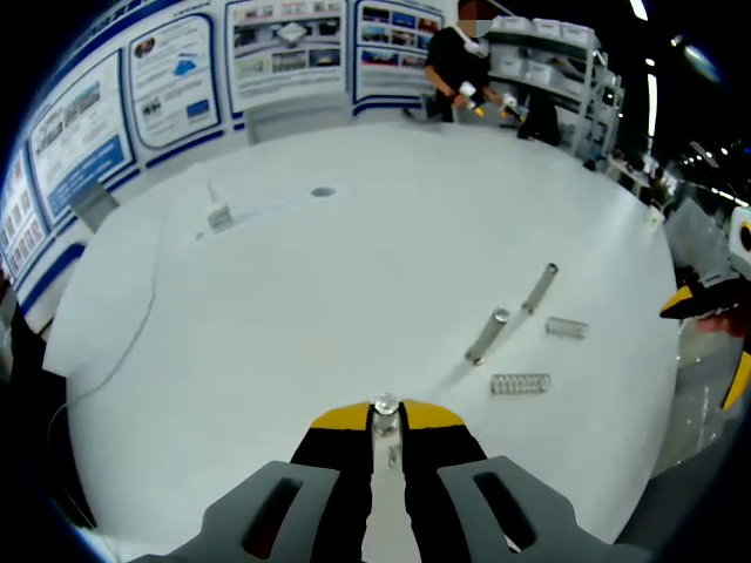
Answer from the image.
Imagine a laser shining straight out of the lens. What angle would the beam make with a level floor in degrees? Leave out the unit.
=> 46
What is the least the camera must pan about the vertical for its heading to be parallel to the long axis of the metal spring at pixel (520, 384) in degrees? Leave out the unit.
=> 83
